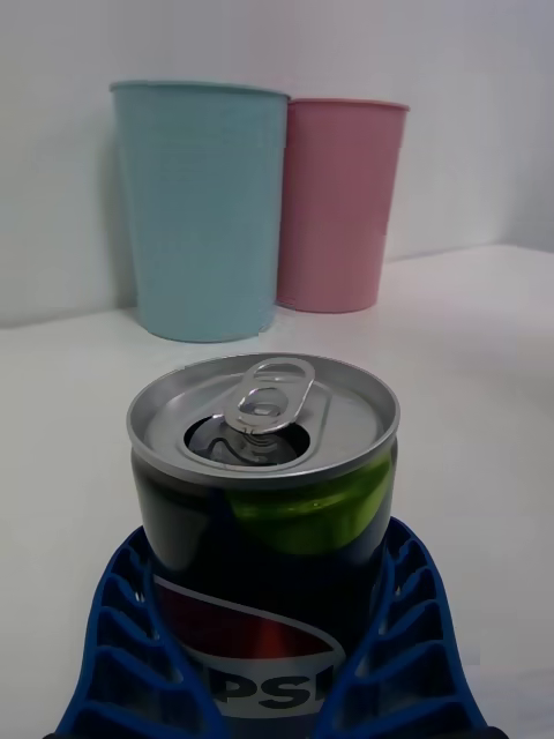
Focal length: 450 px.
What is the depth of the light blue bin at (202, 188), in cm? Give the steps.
True span ≈ 21.9 cm
Edges: (199, 83), (199, 341)
Span in the image = 341 - 83 = 258 px
Distance from the camera = focal length × true span / span in the image = 450 × 21.9 / 258 = 38.2 cm
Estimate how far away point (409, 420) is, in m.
0.338
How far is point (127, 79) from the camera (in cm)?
44.7
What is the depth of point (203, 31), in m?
0.469
